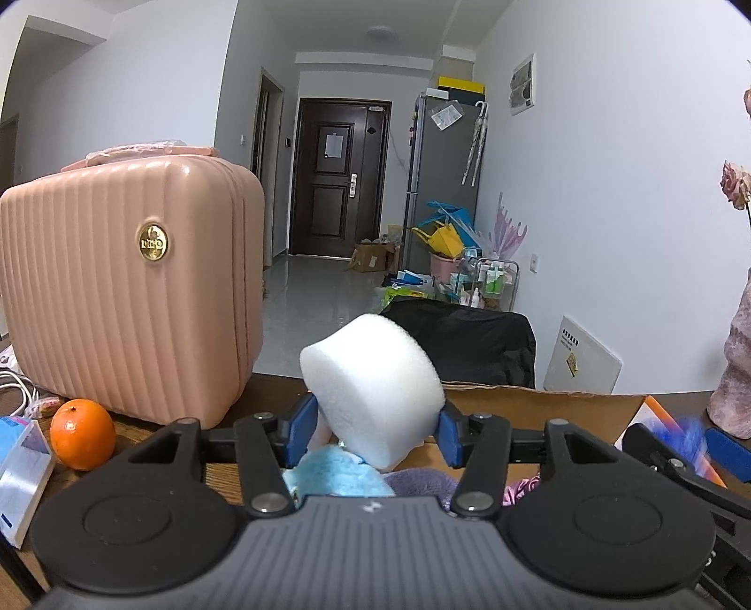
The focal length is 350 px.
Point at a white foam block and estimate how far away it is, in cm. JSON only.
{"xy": [376, 386], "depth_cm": 11.7}
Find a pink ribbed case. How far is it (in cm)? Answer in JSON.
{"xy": [160, 341], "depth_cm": 23.2}
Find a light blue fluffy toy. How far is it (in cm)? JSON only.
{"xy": [327, 471], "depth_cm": 12.8}
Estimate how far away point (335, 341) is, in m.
0.127
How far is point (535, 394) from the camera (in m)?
0.282
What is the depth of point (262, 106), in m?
2.995
